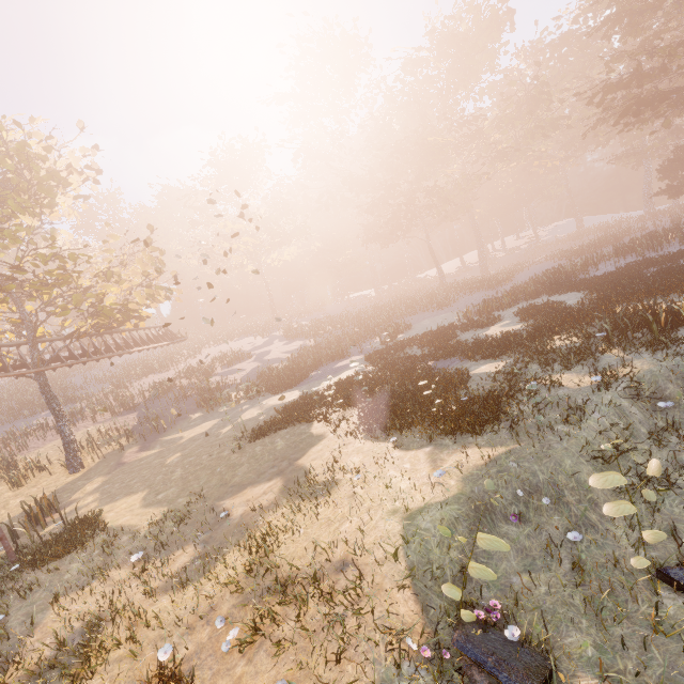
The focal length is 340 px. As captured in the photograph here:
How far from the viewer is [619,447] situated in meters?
7.39

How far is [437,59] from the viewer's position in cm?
4550

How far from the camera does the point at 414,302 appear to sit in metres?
41.2

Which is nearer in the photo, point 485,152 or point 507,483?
point 507,483

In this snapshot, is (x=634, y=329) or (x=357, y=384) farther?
(x=357, y=384)

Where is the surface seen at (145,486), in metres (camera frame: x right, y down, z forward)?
(-8.49, 6.27, 14.80)

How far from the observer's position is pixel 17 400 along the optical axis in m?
39.2

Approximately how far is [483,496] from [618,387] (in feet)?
16.4

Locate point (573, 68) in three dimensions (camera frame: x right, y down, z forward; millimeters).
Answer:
(35181, -41519, 52000)

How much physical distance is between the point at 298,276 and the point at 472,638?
73318mm

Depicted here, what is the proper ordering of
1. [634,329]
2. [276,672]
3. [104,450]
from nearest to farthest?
[276,672] → [634,329] → [104,450]

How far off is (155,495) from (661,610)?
14848mm

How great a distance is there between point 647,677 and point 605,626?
2.11 feet

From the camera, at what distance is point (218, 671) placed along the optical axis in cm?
609

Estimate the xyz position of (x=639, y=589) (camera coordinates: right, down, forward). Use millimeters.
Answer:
(4396, 3654, 5051)

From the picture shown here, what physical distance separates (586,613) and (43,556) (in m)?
14.6

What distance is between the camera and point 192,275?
79.1 meters

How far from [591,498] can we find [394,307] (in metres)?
37.3

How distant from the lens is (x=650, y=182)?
50.3 m

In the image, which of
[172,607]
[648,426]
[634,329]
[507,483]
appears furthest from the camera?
[634,329]

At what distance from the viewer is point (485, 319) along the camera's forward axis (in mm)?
22703

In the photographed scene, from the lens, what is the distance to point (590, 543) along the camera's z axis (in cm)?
597

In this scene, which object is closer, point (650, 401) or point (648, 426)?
point (648, 426)
